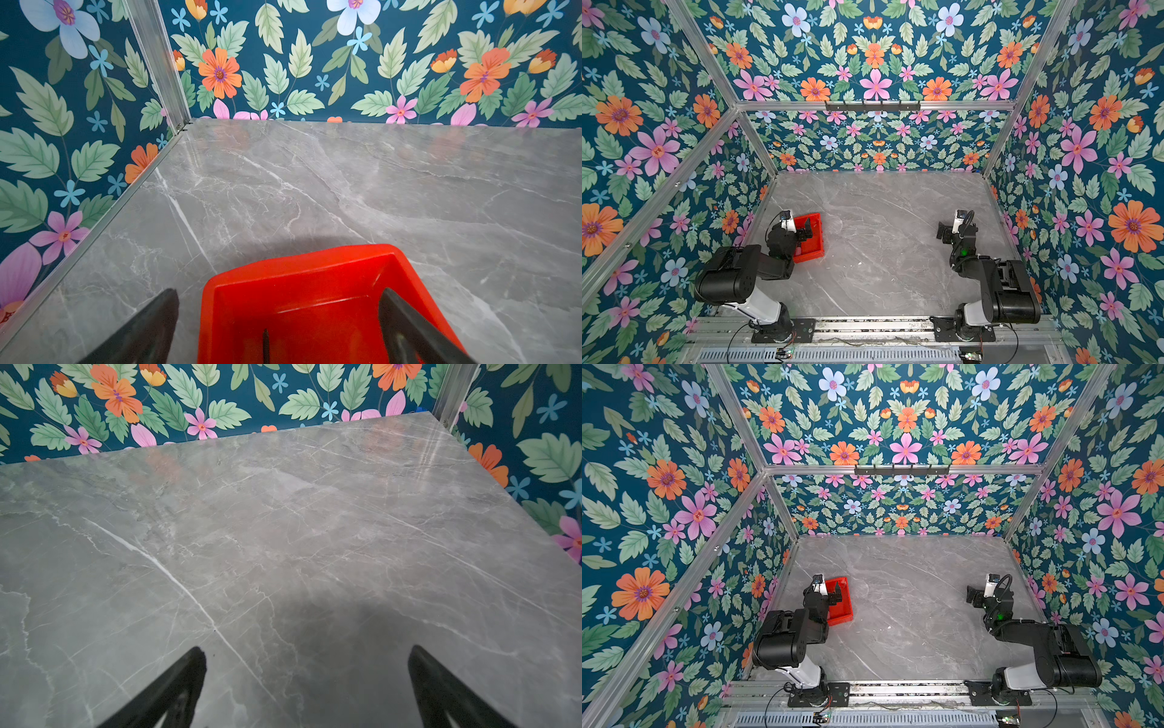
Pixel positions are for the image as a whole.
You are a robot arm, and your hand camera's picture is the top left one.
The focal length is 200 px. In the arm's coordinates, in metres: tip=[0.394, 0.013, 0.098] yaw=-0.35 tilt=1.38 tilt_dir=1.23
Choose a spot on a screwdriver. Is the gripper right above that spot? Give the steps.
Screwdriver: pixel (265, 347)
Where the gripper would land: (284, 355)
Offset right in the picture ≈ -0.013 m
Offset up in the picture ≈ 0.005 m
Picture right, in the arm's axes = (cos(yaw), sin(yaw)) = (cos(-0.35), sin(-0.35)) = (0.939, -0.343)
Picture up, in the arm's axes = (-sin(yaw), cos(yaw)) = (0.343, 0.939)
Move = offset right × picture right + offset up × picture up = -0.013 × (0.939, -0.343) + 0.005 × (0.343, 0.939) = (-0.010, 0.009) m
Target = tip + move = (0.394, 0.013) + (-0.010, 0.009) = (0.384, 0.022) m
Distance to move = √((-0.010)² + 0.009²) = 0.013 m
Lined up (within 0.02 m)? 0.013 < 0.02, so yes
